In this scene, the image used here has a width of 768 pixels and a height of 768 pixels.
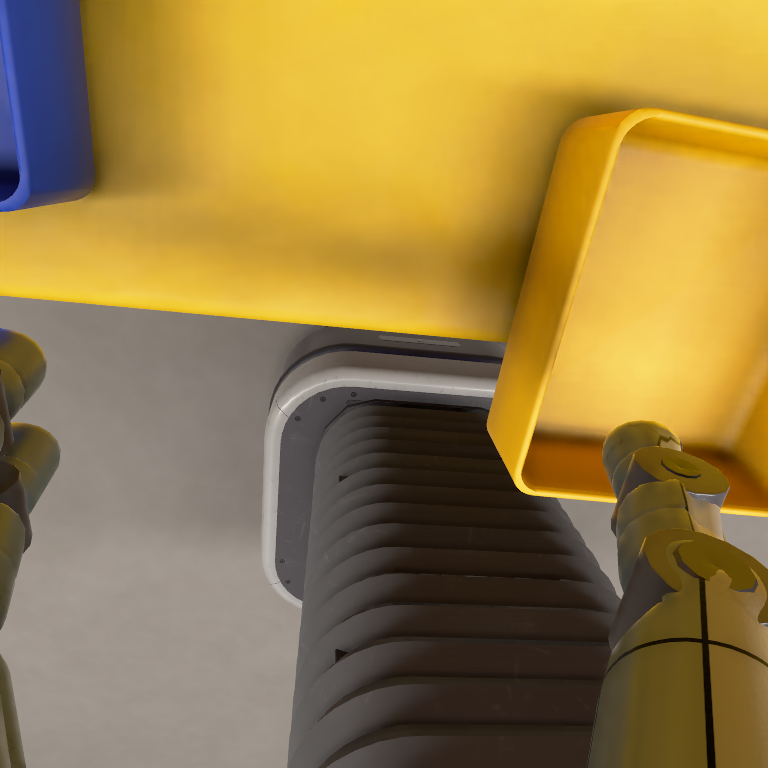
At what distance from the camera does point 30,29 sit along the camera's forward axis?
0.445 feet

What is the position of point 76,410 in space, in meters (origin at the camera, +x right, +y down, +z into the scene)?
(-0.594, 0.051, 1.009)

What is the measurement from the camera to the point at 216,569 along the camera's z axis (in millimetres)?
1186

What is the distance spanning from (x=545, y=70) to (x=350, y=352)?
25.21 inches

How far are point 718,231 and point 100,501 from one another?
3.899ft

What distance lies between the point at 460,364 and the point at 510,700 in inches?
20.80

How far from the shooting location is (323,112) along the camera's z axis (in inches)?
7.04

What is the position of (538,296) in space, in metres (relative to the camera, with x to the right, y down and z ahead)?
(0.055, -0.031, 0.186)

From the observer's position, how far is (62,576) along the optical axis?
116.5 cm

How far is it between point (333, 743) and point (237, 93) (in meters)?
0.368

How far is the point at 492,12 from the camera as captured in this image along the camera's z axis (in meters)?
0.171

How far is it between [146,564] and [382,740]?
102.6cm

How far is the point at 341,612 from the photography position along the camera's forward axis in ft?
1.411

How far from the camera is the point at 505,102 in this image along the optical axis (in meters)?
0.181

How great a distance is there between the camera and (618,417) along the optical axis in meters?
0.232

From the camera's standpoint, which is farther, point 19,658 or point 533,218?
point 19,658

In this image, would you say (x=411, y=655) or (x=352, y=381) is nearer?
(x=411, y=655)

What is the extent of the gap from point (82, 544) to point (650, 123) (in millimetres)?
1296

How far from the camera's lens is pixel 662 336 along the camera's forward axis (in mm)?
218

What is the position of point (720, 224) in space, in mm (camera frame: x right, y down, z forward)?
(129, -61, 200)

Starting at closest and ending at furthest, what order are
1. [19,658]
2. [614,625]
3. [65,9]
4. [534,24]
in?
[614,625], [65,9], [534,24], [19,658]

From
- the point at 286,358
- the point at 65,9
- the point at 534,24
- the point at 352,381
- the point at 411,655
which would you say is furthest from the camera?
the point at 286,358

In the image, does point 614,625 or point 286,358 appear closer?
point 614,625
